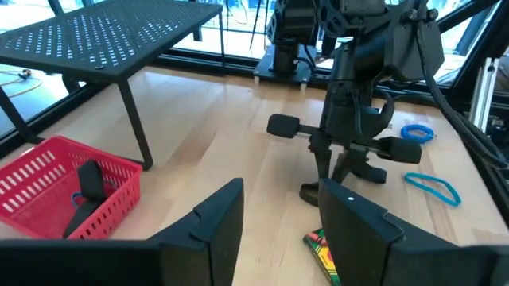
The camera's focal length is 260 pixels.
the red basket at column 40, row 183 distance to camera:
33.5 cm.
the red basket lateral position vs fingertips:
29.6 cm left.
